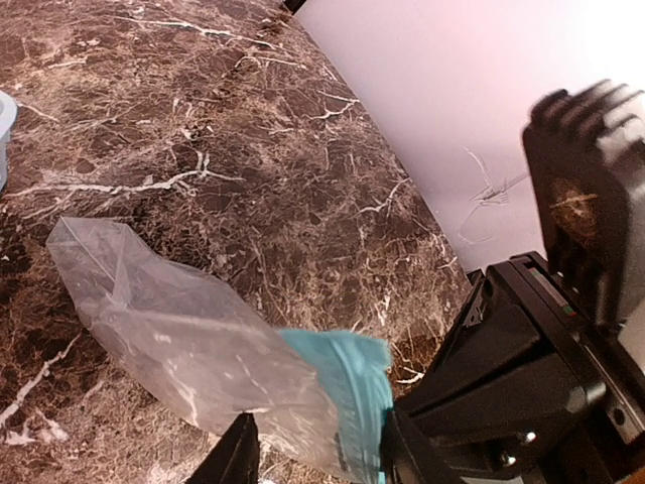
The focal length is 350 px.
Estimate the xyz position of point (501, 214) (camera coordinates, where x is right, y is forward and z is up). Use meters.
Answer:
(0.364, 0.603, 0.056)

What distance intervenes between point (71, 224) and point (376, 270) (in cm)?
34.1

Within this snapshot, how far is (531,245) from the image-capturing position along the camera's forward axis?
58.7 cm

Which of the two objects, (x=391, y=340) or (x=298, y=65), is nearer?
(x=391, y=340)

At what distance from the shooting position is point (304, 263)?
356 mm

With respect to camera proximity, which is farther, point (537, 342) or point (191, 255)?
point (191, 255)

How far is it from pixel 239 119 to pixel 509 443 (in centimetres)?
39.1

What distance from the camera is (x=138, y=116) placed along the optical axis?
0.958 feet

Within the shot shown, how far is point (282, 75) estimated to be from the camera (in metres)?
0.483

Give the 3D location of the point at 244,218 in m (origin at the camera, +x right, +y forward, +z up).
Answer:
(-0.067, 0.330, 0.024)

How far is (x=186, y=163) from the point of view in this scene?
12.22 inches

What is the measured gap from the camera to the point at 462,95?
0.558 metres

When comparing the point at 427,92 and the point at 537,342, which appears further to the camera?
the point at 427,92

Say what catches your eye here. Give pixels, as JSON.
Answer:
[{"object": "bag", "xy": [181, 333]}]

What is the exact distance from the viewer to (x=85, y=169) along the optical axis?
239 mm

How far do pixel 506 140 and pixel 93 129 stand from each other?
0.627 meters

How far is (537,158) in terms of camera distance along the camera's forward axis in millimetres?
67

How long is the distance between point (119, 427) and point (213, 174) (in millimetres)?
239
